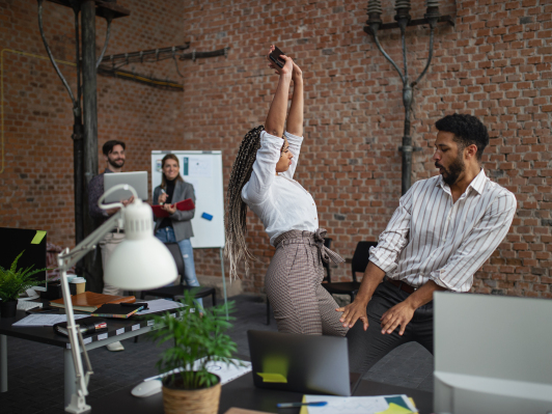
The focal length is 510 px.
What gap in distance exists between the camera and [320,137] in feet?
18.4

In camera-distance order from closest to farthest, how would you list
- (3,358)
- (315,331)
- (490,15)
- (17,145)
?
(315,331) < (3,358) < (490,15) < (17,145)

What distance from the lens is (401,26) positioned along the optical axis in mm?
4890

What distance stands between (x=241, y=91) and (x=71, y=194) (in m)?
3.68

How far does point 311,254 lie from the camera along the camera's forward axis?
2.33m

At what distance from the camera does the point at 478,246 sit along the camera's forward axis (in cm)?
225

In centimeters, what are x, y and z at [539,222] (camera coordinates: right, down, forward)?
(237, 14, 458)

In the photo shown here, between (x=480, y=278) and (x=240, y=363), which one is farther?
(x=480, y=278)

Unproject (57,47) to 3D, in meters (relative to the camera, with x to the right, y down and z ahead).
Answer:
(-3.34, -2.44, 7.86)

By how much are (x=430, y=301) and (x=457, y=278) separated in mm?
163

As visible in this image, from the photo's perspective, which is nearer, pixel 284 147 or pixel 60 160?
pixel 284 147

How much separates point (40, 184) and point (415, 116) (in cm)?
553

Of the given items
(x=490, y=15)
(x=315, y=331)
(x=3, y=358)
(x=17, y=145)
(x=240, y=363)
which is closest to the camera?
(x=240, y=363)

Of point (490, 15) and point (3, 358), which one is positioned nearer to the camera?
point (3, 358)

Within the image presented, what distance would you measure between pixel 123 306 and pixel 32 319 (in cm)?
45

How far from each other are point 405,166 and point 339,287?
1.37 meters

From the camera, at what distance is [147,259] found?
114 cm

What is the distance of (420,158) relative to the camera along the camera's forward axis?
5.08m

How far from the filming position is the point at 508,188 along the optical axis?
469 cm

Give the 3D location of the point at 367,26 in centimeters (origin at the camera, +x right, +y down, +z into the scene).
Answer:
(93, -183, 519)

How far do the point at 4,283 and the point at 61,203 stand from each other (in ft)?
18.3

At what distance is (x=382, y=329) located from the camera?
222 cm

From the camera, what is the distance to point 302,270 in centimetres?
226
